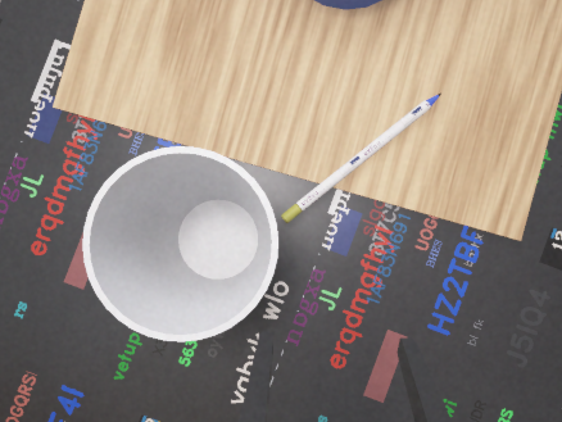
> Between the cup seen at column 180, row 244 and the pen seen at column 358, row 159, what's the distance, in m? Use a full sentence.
Taking depth into account, the cup seen at column 180, row 244 and the pen seen at column 358, row 159 are 0.135 m apart.
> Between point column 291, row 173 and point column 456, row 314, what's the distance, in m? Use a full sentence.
Taking depth into account, point column 291, row 173 and point column 456, row 314 are 0.151 m apart.
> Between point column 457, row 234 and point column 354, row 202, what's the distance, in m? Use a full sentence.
Taking depth into account, point column 457, row 234 and point column 354, row 202 are 0.076 m apart.
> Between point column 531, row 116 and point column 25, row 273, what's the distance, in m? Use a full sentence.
Taking depth into account, point column 531, row 116 and point column 25, row 273 are 0.371 m apart.
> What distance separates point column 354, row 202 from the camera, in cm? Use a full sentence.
The depth of point column 354, row 202 is 27.7 cm.
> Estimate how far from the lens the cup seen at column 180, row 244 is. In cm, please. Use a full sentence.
The range from the camera to the cup seen at column 180, row 244 is 27.3 cm.
